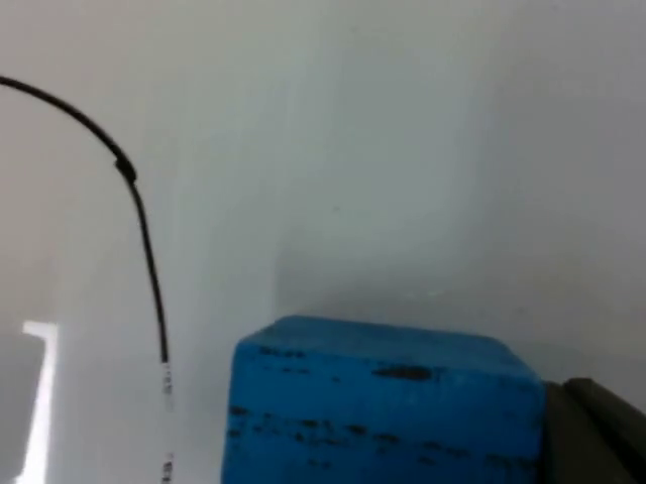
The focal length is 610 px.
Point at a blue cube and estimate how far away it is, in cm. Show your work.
Location: (384, 408)
Opposite edges: (228, 400), (545, 400)
Apparent size = 545 - 228 = 317 px
Real size ≈ 5.3 cm
Depth = focal length × real size / apparent size = 610 × 5.3 / 317 = 10.2 cm
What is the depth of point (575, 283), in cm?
14.6
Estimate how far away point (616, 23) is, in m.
0.15
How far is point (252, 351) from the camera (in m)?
0.11
